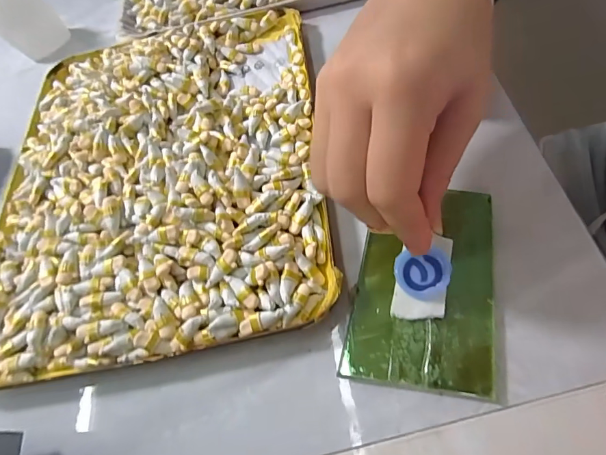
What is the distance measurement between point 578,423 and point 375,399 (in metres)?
0.085

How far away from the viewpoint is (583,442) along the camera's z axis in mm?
153

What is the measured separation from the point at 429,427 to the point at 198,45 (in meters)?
0.283

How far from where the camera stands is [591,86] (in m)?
1.061

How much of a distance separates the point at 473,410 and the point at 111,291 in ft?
0.616

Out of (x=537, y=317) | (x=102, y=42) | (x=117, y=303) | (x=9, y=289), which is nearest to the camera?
(x=537, y=317)

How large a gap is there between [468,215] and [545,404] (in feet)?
0.303

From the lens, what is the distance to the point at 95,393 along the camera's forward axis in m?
0.218

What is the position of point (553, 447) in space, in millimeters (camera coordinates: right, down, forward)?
(104, 91, 155)

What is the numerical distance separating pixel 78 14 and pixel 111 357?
334 mm

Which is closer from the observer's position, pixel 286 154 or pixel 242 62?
pixel 286 154

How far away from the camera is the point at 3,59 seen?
382mm

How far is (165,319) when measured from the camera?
0.685 feet

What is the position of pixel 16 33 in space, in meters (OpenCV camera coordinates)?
(-0.223, -0.155, 0.345)

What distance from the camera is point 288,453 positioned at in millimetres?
183

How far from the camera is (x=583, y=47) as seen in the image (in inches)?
42.68

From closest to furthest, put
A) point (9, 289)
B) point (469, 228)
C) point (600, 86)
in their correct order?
point (469, 228) → point (9, 289) → point (600, 86)

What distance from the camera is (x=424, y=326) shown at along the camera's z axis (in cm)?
18.5

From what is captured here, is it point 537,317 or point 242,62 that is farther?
point 242,62

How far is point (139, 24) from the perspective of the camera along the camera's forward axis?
0.335 metres

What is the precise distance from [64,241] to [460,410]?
0.228 meters

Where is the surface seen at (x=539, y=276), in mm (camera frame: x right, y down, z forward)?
(116, 24, 182)

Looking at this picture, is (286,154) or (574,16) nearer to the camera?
(286,154)
